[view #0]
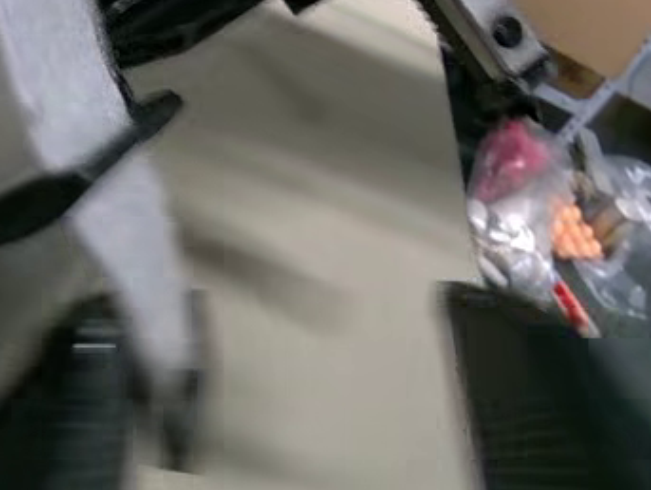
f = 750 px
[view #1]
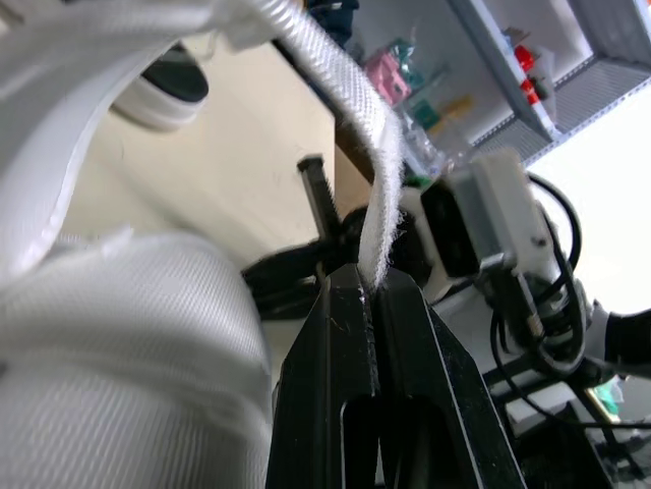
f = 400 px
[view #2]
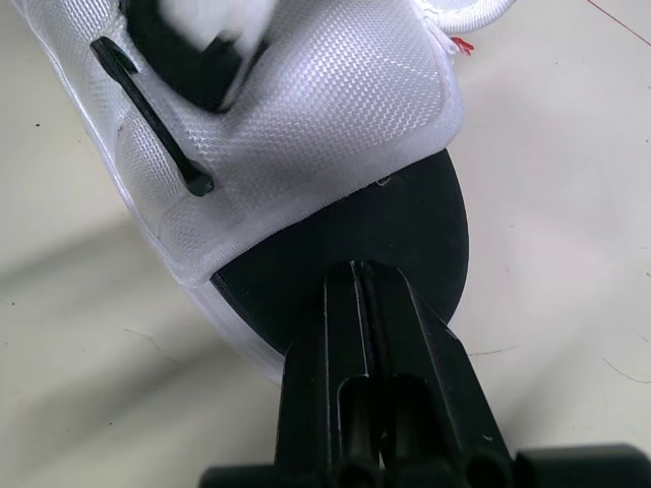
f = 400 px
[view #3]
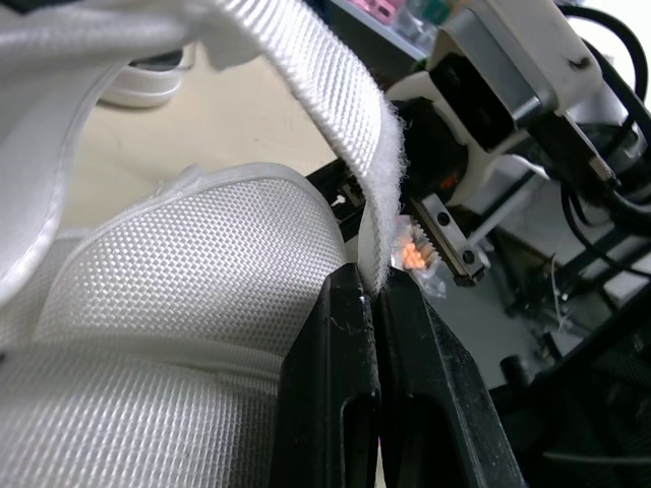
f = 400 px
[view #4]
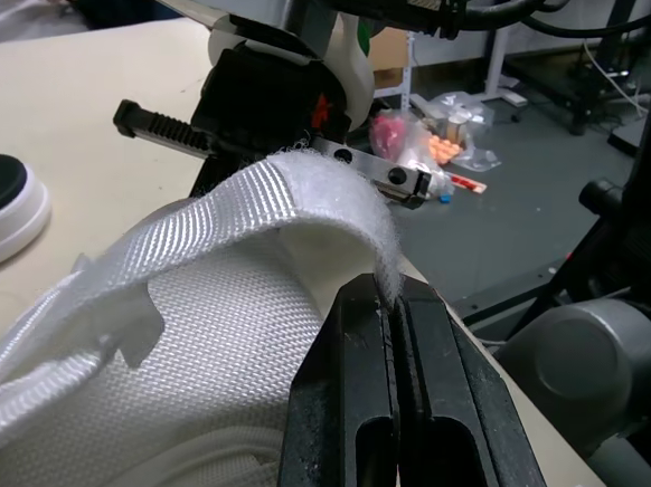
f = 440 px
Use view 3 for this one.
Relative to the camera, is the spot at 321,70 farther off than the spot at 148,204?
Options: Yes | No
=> No
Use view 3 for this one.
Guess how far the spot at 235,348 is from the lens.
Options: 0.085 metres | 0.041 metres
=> 0.085 metres
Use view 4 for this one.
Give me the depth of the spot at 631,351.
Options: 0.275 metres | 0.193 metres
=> 0.275 metres
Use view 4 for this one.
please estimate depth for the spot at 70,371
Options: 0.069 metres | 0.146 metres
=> 0.069 metres
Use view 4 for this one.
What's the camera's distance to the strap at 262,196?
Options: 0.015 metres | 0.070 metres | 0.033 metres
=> 0.070 metres
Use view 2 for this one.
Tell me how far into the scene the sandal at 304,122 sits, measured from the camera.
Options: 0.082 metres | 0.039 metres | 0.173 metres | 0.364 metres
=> 0.082 metres
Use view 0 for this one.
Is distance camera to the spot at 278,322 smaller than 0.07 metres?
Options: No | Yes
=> No
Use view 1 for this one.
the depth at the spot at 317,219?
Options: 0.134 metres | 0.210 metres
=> 0.210 metres
